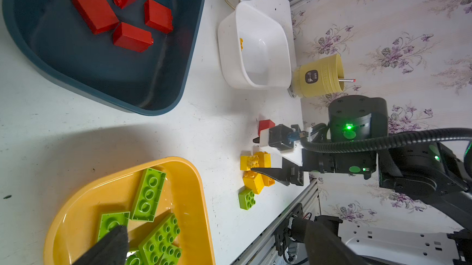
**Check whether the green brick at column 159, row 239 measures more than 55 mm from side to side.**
no

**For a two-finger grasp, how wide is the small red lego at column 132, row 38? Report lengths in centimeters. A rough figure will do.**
3 cm

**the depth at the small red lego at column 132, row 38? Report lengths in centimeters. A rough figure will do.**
24 cm

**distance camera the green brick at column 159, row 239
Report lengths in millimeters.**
253 mm

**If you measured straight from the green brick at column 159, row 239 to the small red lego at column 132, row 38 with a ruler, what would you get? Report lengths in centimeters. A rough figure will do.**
25 cm

